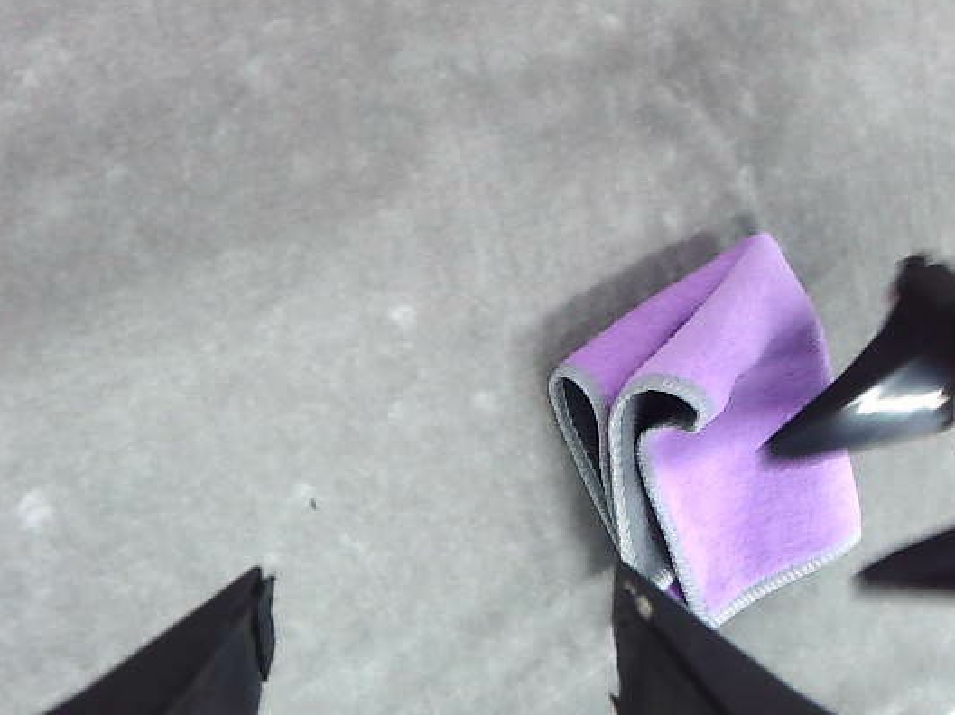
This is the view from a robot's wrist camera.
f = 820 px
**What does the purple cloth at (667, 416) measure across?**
A grasp on the purple cloth at (667, 416) requires a jaw opening of about 108 millimeters.

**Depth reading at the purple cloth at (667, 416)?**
The distance from the camera to the purple cloth at (667, 416) is 291 millimeters.

